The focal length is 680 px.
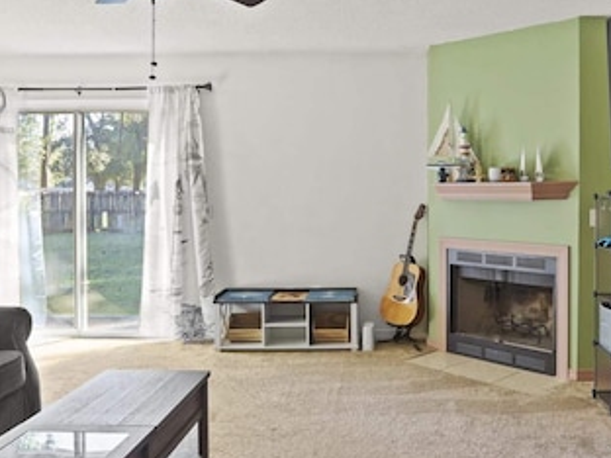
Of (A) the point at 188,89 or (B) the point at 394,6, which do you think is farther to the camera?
(A) the point at 188,89

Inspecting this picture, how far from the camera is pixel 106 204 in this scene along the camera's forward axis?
577 cm

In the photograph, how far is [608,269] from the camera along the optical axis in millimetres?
3877

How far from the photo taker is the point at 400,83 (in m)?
5.31

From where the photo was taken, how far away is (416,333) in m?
5.34

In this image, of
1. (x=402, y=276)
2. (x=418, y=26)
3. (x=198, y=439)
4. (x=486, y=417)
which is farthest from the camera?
(x=402, y=276)

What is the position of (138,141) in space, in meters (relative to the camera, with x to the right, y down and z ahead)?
(-1.35, -0.72, 5.74)

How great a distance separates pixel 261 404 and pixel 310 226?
188 centimetres

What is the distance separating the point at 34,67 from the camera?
18.6 feet

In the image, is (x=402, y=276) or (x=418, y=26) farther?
(x=402, y=276)

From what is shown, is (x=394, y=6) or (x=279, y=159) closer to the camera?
(x=394, y=6)

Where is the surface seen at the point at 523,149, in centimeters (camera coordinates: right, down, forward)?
(147, -53, 446)

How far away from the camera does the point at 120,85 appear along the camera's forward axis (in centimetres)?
560

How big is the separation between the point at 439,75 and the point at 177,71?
209 cm

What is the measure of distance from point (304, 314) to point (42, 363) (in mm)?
1896

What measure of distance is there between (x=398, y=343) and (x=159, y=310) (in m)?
1.91

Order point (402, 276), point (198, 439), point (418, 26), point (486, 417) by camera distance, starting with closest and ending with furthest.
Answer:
point (198, 439) → point (486, 417) → point (418, 26) → point (402, 276)

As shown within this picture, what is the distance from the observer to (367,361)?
15.8 feet

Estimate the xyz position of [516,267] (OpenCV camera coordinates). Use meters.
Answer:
(1.44, 0.26, 4.56)

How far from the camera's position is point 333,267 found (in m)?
5.49

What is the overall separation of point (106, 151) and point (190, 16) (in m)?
1.82

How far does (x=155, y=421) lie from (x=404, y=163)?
3.47 m

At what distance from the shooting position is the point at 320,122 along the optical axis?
5.44 metres
